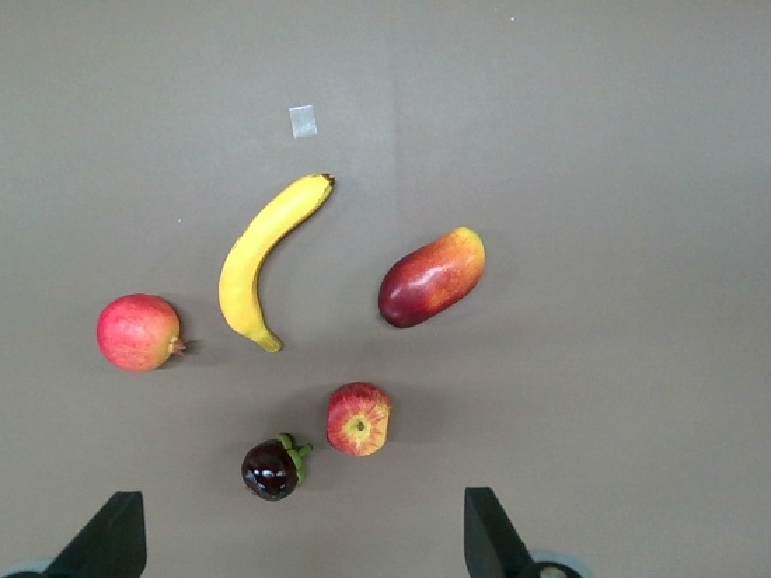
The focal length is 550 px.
Which would a vertical shutter slit moving right-to-left across the frame expose first, the red fruit near [136, 333] or the apple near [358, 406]?
[1] the apple
[2] the red fruit
1
Would denying that the apple is to the right of the red fruit near [136, 333] be a mistake?
[1] yes
[2] no
1
Were the photo printed and hung upside down on a wall, which of the banana or the red fruit near [136, 333] would be seen nearer the ceiling?
[1] the red fruit
[2] the banana
1
